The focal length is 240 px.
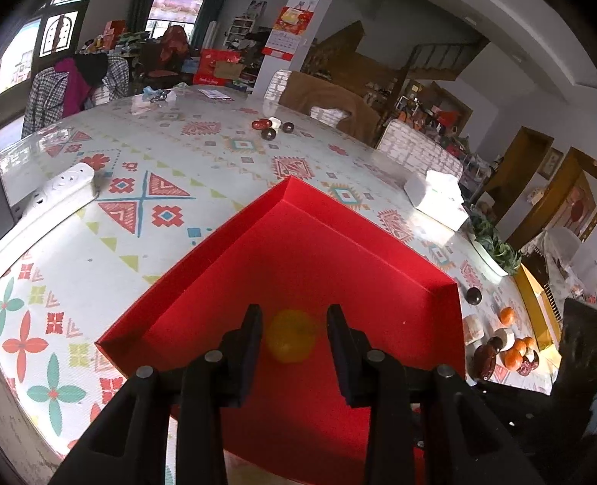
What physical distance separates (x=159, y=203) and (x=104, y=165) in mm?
120

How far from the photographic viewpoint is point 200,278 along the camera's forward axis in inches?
6.26

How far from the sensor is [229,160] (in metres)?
0.301

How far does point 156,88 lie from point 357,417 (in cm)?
343.5

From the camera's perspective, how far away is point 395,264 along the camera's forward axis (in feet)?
0.830

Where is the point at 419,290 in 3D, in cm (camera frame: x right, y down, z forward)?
(14.1, 5.5, 24.4)

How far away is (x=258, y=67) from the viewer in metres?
2.077

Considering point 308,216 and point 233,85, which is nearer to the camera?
point 308,216

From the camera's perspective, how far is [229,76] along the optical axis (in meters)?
2.025

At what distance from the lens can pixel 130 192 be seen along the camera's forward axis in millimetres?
194

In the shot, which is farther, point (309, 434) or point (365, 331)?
point (365, 331)

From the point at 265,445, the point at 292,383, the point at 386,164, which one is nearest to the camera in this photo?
the point at 265,445

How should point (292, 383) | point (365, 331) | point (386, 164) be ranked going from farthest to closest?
point (386, 164) > point (365, 331) > point (292, 383)

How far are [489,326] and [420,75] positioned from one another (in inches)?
190.56

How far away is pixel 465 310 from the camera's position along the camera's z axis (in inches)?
10.29

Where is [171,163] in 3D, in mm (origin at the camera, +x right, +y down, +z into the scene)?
(-159, -101, 252)

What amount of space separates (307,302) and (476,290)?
27.2 centimetres

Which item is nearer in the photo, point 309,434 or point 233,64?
point 309,434

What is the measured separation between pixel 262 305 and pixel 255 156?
0.810 feet

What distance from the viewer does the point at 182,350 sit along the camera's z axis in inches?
4.68

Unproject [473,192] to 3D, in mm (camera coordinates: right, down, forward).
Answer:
(2960, -871, 3103)

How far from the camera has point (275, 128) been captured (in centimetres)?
46.6

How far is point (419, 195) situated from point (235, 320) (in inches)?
16.69
